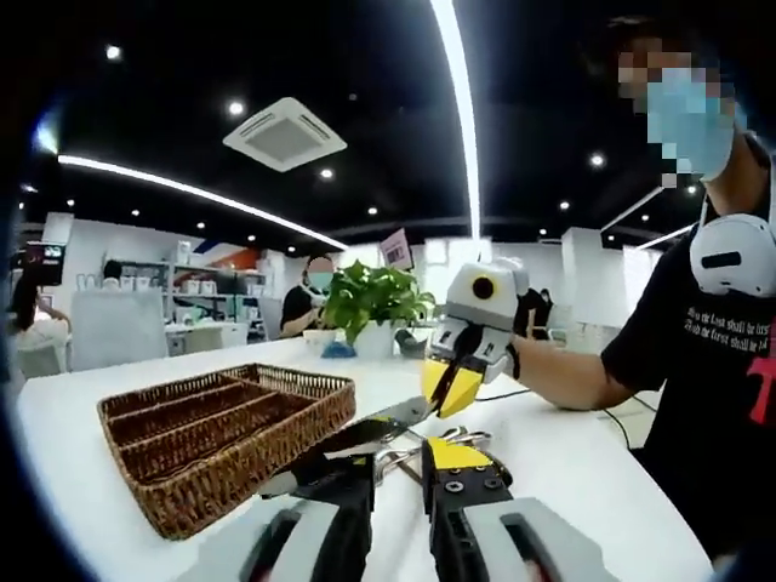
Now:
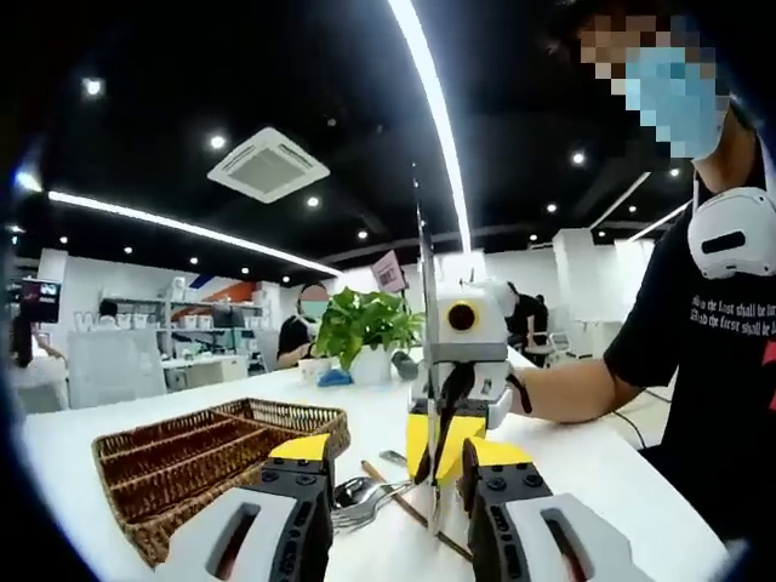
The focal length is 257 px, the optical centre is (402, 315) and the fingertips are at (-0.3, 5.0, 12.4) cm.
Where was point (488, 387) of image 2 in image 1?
[490, 350]
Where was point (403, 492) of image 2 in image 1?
[408, 460]
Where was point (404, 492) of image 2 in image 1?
[409, 460]
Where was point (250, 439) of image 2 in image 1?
[258, 403]
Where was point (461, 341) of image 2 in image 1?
[479, 307]
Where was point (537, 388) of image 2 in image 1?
[533, 362]
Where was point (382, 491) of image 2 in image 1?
[388, 458]
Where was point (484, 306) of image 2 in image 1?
[502, 281]
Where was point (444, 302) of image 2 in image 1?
[469, 272]
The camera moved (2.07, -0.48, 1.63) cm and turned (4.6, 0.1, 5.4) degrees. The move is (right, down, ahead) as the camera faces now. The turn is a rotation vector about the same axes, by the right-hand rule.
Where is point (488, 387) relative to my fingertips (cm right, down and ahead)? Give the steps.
In image 1: (490, 350)
Lens distortion: too large to triangulate
Depth by eye ≈ 17.1 cm
Right of the camera ≈ 6.1 cm
Down from the camera ≈ 5.1 cm
Offset = (right, down, depth) - fingertips = (6.1, 5.1, 17.1) - (-0.3, 5.0, 12.4) = (6.4, 0.1, 4.7) cm
Between the fingers? no
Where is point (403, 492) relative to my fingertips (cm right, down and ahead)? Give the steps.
In image 1: (408, 460)
Lens distortion: too large to triangulate
Depth by eye ≈ 21.3 cm
Right of the camera ≈ 0.1 cm
Down from the camera ≈ 17.7 cm
Offset = (right, down, depth) - fingertips = (0.1, 17.7, 21.3) - (-0.3, 5.0, 12.4) = (0.4, 12.7, 8.9) cm
Between the fingers? no
